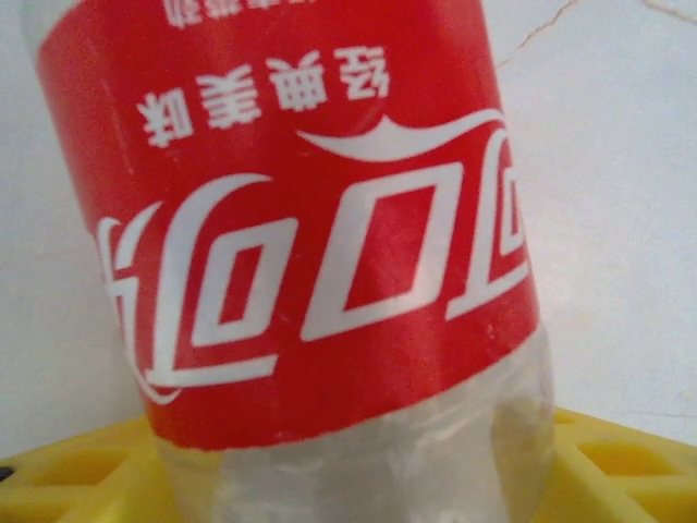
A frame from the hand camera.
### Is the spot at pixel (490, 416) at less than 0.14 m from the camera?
yes

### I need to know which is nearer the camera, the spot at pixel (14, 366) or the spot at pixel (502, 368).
the spot at pixel (502, 368)

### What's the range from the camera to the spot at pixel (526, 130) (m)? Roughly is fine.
0.11 m

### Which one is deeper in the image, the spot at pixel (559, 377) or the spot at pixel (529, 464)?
the spot at pixel (559, 377)

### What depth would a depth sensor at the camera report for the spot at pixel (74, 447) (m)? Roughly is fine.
0.07 m

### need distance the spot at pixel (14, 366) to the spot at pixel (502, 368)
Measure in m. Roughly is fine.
0.10 m

